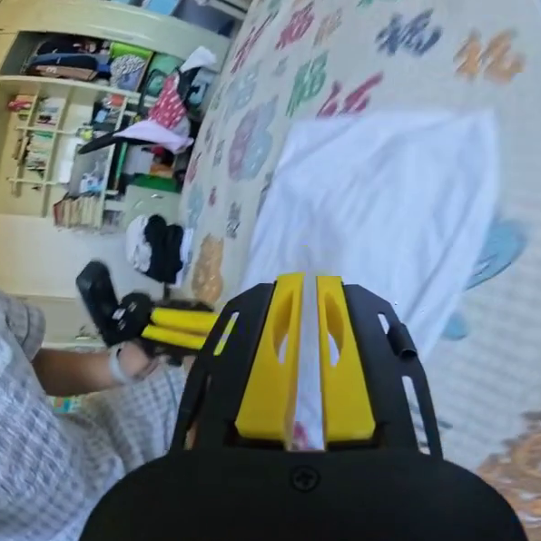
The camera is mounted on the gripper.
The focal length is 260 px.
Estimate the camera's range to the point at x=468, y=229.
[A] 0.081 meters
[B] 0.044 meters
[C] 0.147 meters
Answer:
[C]
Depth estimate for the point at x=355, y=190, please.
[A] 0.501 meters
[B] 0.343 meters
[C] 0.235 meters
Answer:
[C]
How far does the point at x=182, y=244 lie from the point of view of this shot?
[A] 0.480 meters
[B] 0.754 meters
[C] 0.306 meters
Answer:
[B]
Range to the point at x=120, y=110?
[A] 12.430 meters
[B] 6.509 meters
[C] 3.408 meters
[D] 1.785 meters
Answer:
[D]
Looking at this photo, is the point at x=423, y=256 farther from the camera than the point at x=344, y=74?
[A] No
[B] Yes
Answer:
[A]
